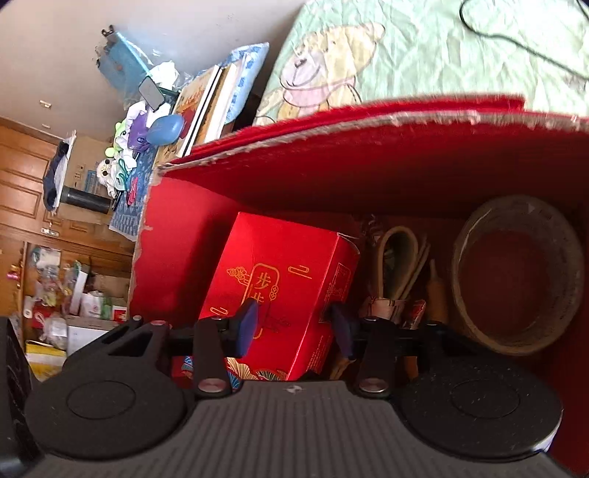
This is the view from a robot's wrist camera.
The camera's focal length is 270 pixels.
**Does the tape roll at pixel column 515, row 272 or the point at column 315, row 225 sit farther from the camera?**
The point at column 315, row 225

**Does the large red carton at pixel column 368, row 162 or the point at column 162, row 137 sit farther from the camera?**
The point at column 162, row 137

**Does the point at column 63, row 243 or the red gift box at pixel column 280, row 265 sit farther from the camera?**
The point at column 63, row 243

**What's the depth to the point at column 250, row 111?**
48.1 cm

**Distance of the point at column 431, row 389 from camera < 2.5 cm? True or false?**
False

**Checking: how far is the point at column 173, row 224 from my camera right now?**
21.9 cm

